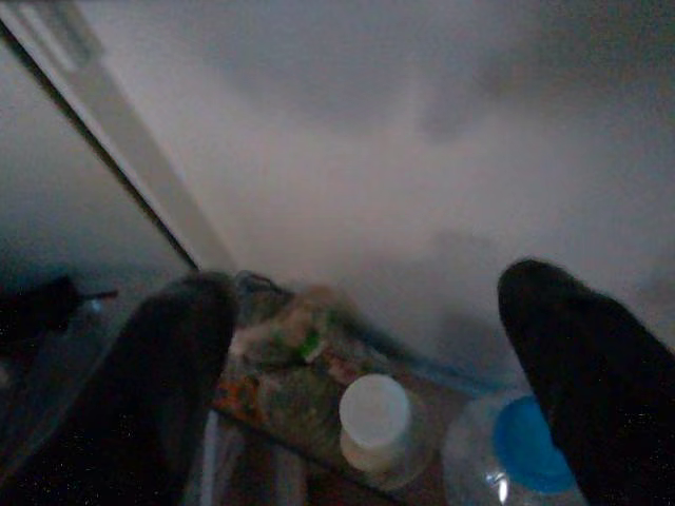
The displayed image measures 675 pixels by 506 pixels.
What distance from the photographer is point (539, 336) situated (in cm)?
8.2

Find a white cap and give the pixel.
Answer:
(373, 411)

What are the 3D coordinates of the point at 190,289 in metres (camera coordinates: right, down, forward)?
(-0.030, 0.006, 0.084)

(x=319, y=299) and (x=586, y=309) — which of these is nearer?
(x=586, y=309)

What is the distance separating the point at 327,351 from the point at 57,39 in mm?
243

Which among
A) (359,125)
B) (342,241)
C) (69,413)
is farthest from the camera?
(342,241)

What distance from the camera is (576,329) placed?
0.233ft

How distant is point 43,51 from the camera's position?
19.1 centimetres

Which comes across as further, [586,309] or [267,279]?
[267,279]

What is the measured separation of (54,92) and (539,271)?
0.765 ft

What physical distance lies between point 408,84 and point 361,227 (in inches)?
4.18

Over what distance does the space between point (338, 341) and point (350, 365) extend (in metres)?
0.02

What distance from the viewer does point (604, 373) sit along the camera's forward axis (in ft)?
0.21

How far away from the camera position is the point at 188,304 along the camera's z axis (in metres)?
0.08

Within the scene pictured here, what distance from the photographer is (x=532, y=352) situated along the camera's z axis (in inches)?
3.39

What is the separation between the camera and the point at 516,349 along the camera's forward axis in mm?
95

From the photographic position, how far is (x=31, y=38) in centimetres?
18.5

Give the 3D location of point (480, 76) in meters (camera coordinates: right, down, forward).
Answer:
(0.046, -0.059, 0.141)

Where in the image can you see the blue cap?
[528,459]
